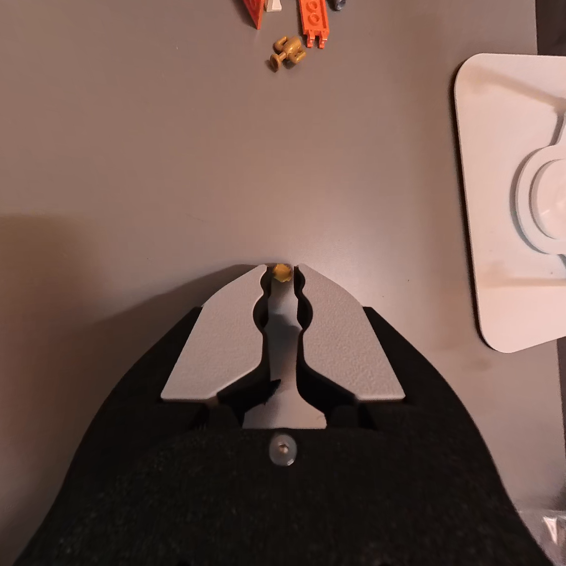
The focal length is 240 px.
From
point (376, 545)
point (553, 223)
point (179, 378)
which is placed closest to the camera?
point (376, 545)

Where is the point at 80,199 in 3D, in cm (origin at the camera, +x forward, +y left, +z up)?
(12.4, 10.6, 4.4)

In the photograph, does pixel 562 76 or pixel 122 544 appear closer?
pixel 122 544

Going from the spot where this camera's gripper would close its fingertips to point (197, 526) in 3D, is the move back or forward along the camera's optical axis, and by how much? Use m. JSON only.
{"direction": "back", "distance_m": 0.104}

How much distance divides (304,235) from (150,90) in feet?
0.383

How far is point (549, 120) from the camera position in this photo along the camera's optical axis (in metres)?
0.191

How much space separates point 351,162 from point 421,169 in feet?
0.181

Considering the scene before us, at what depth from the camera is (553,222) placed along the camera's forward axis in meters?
0.185

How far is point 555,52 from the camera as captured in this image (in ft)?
0.641

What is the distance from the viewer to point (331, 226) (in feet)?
0.514

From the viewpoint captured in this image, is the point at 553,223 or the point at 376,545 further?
the point at 553,223

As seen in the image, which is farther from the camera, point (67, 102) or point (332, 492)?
point (67, 102)

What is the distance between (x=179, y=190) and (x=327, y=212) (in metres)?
0.090

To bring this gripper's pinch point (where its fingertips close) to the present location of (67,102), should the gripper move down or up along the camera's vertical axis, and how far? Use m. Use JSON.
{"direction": "up", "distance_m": 0.084}

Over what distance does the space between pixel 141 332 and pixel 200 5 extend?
7.36 inches

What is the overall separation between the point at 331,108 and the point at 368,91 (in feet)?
0.101

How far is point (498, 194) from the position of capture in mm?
182

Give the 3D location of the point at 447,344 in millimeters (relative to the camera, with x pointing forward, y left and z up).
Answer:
(180, -125, -47)

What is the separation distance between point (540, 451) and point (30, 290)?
38.8 centimetres

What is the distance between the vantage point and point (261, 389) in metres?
0.074

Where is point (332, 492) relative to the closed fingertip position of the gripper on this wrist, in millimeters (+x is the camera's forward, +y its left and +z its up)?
(-100, -9, -47)

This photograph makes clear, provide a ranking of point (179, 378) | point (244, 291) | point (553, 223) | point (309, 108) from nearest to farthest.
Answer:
point (179, 378), point (244, 291), point (309, 108), point (553, 223)

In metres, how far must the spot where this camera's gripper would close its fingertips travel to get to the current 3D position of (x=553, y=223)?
0.217

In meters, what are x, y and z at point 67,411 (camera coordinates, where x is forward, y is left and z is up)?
(0.126, 0.114, -0.068)

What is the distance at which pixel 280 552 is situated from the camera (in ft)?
0.123

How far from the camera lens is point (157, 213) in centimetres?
13.3

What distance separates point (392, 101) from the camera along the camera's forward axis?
16.4 cm
